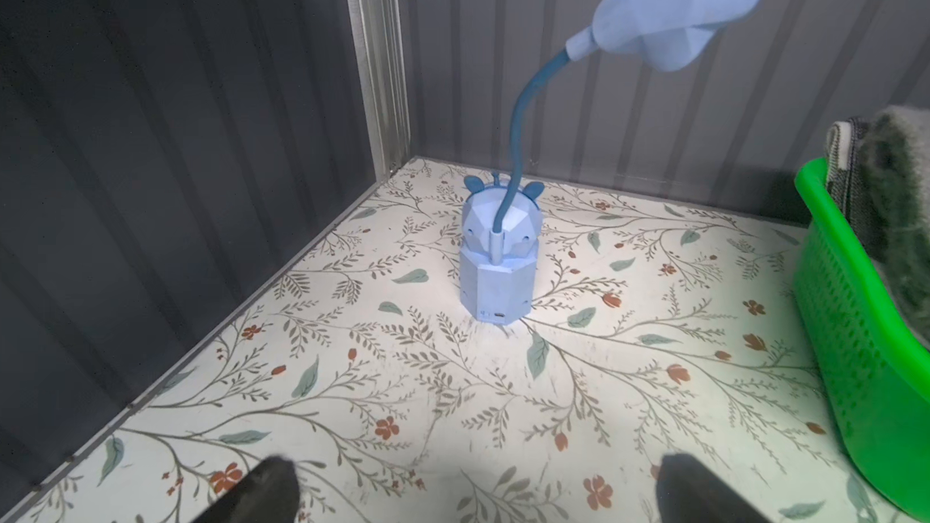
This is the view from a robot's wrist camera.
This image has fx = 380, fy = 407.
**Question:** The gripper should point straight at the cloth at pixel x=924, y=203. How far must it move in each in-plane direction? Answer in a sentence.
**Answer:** To center the cloth at pixel x=924, y=203 on the tool axis, the gripper moves 0.251 metres right and 0.017 metres up.

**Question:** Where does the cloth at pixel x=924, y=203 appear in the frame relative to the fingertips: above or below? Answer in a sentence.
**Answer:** The cloth at pixel x=924, y=203 appears above the fingertips in the frame.

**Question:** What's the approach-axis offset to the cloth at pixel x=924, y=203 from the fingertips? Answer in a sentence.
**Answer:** For the fingertips to be even with the cloth at pixel x=924, y=203, the arm must advance 0.139 metres.

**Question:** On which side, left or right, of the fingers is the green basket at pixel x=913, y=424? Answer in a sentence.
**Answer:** To line up with the green basket, the gripper must shift right.

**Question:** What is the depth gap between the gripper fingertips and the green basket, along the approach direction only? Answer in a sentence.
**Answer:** The axial distance from the jaws to the green basket is 0.062 metres.

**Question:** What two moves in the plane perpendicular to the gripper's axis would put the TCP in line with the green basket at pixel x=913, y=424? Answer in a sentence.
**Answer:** To line the gripper up with the green basket at pixel x=913, y=424 in its own frame, it should move 0.205 metres right and 0.057 metres down.

